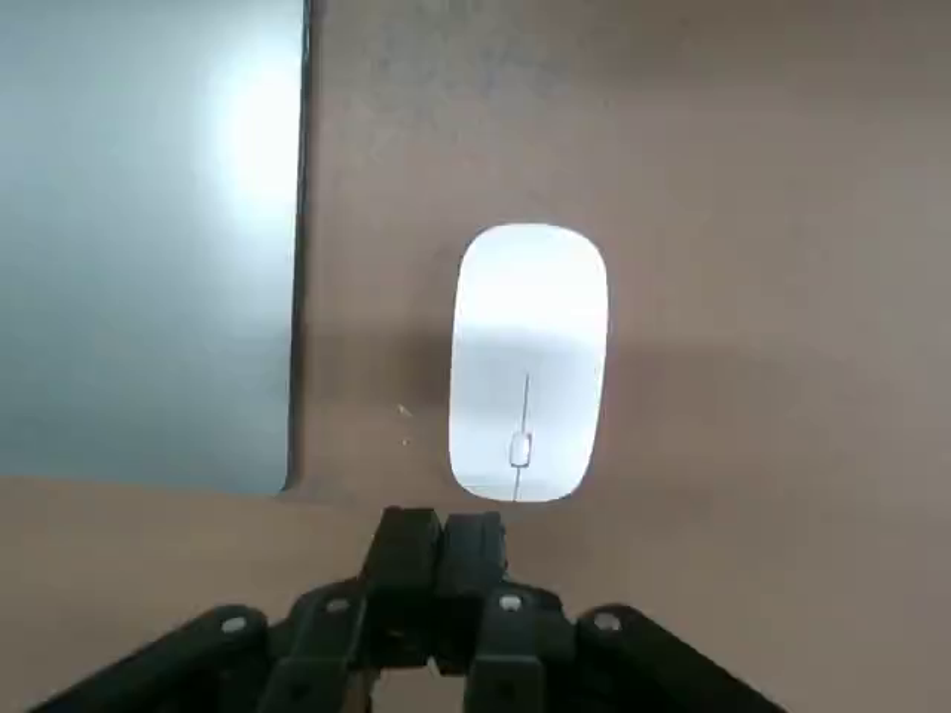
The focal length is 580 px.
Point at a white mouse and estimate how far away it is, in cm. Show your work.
Pixel: (528, 360)
Edge pixels: (520, 502), (535, 225)
Span in pixels = sqrt((535 - 520)^2 + (502 - 225)^2) = 277 px
Physical span: about 11.1 cm
Distance from the camera = focal length * physical span / span in pixels = 580 * 11.1 / 277 = 23.2 cm
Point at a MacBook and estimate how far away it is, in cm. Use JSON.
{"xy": [149, 238], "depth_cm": 21.9}
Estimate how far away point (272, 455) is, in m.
0.235
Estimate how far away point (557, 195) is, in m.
0.225
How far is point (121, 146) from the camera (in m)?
0.213
